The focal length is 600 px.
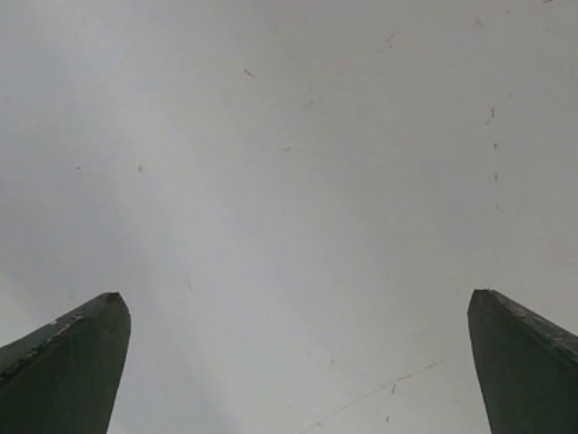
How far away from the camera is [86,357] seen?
12.4 centimetres

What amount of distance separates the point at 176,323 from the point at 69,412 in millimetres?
221

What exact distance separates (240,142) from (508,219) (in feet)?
0.46

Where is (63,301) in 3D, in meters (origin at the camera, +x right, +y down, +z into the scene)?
(-0.127, 0.048, 0.338)

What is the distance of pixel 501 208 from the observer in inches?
11.75

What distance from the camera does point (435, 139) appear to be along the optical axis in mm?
294

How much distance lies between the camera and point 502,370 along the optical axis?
12.0 centimetres

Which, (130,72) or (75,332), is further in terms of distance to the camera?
(130,72)

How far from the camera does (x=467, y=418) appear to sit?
1.080 ft

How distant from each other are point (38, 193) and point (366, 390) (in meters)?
0.21

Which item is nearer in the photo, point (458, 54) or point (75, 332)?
point (75, 332)

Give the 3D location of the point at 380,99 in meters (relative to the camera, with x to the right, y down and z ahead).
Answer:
(0.045, -0.058, 0.292)

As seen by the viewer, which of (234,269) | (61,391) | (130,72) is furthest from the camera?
(234,269)

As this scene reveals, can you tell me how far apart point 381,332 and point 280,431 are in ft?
0.28

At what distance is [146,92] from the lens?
0.996 feet

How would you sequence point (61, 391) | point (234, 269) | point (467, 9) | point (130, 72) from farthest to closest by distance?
point (234, 269) > point (130, 72) > point (467, 9) > point (61, 391)

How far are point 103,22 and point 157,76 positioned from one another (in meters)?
0.04

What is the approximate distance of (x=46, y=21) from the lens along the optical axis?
301 mm

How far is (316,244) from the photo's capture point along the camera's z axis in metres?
0.31

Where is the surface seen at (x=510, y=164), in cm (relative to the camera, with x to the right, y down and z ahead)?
(11.0, -2.6, 29.3)

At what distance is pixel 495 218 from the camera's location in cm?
30.0

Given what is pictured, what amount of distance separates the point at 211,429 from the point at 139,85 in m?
0.20
